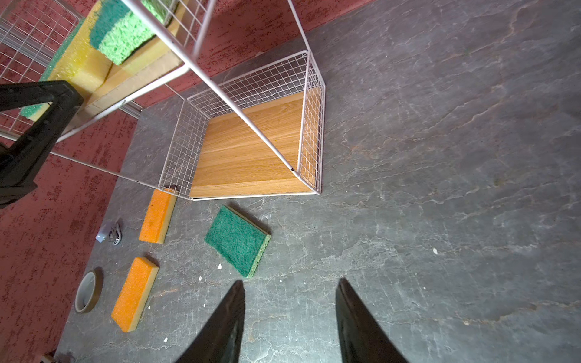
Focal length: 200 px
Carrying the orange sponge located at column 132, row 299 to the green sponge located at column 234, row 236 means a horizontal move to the right in the frame.
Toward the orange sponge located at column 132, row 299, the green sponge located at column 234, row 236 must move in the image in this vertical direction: down.
